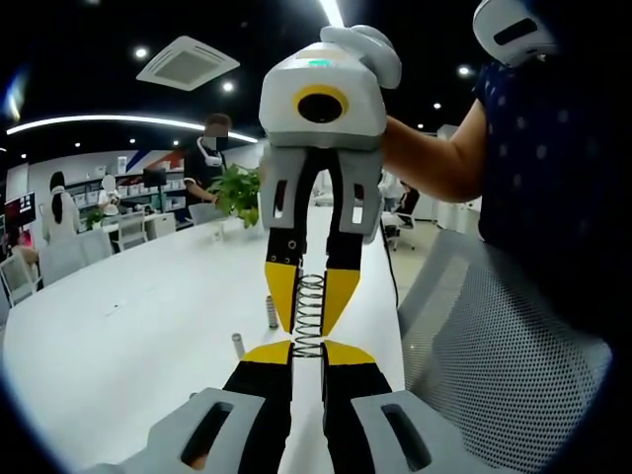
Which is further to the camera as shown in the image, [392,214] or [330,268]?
[392,214]

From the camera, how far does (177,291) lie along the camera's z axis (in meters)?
0.421

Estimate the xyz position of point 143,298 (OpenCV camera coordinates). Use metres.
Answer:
(-0.406, 0.134, 0.370)

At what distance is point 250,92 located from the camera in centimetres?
288.7

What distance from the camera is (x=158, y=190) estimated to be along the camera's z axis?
11.362 feet

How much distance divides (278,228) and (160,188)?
475.7cm

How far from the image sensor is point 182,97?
2417 mm

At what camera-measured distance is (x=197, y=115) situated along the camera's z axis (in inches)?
125.61

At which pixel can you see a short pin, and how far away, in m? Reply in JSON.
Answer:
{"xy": [236, 345], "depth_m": 0.210}

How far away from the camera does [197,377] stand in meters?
0.199

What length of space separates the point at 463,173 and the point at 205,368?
1.510 ft

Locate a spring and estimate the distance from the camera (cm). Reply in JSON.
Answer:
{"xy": [270, 312], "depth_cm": 30.9}

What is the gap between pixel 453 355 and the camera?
6.90 inches

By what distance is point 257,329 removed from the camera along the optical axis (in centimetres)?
31.2

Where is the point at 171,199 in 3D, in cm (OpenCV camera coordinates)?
(-318.5, -98.5, 389.2)

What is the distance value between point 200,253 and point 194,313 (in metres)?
0.427

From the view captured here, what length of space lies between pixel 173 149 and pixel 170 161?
0.322 m

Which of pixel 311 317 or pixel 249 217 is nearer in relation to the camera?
pixel 311 317
